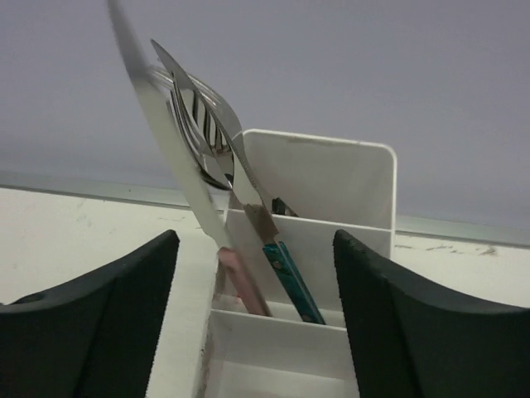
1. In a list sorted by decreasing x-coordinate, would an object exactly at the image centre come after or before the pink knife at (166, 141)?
before
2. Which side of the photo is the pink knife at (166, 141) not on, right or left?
right
